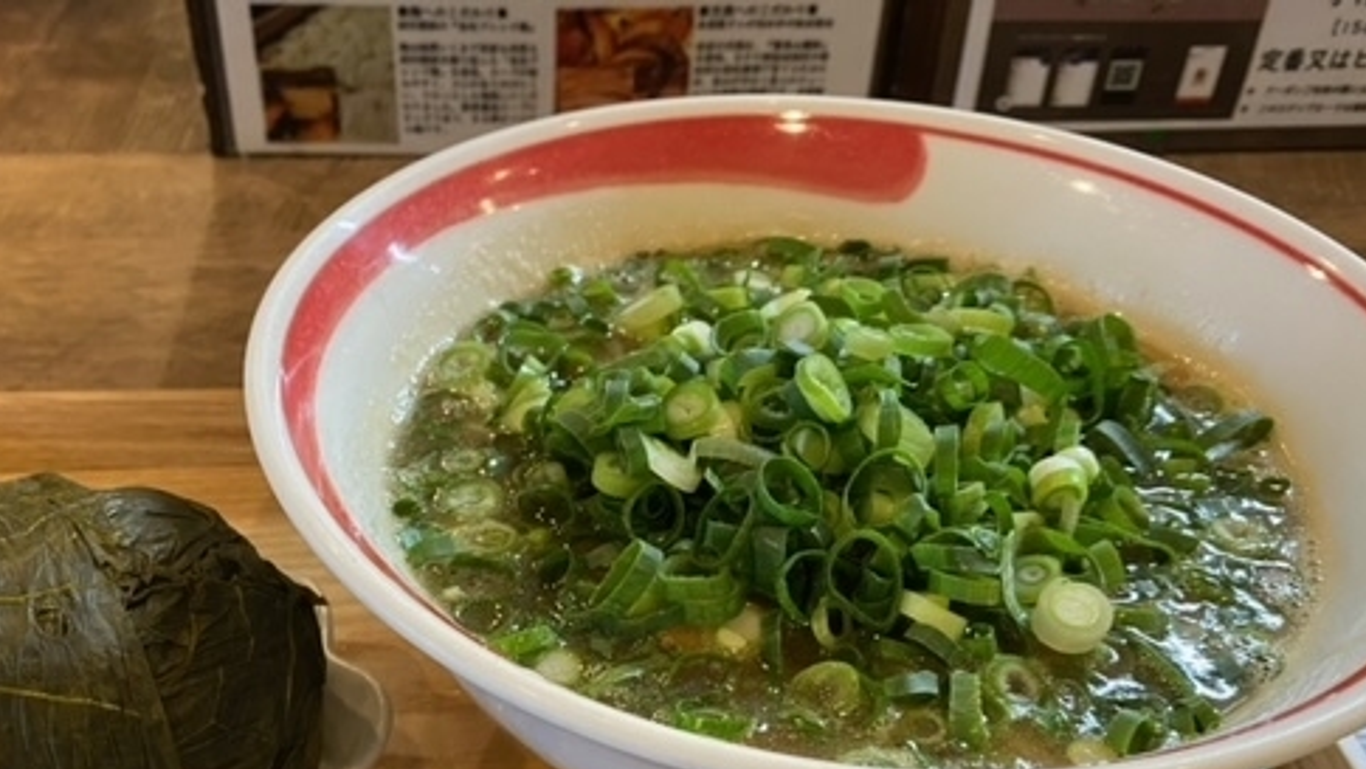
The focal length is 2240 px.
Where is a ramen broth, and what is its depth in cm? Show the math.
Location: (857, 511)
Edge pixels: (401, 443), (1313, 570)
Apparent span = sqrt((1313 - 401)^2 + (570 - 443)^2) = 921 px
Physical span: about 17.0 cm
Depth = focal length * physical span / apparent span = 2240 * 17.0 / 921 = 41.3 cm
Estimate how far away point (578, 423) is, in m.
0.424
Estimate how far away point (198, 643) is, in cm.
37.6
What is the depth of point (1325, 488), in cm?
42.8
